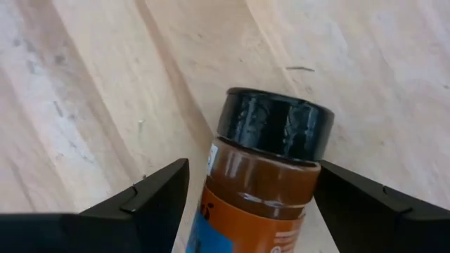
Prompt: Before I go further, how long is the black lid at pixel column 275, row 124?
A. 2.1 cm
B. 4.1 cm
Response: B. 4.1 cm

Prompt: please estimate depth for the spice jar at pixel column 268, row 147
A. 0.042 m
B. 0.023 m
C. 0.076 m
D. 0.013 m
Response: C. 0.076 m

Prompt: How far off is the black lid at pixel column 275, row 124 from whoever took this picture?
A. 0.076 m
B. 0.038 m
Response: A. 0.076 m

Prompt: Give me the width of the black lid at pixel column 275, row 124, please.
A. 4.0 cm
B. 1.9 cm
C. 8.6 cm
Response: B. 1.9 cm

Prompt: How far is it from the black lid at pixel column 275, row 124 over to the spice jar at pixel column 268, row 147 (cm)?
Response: 0.8 cm

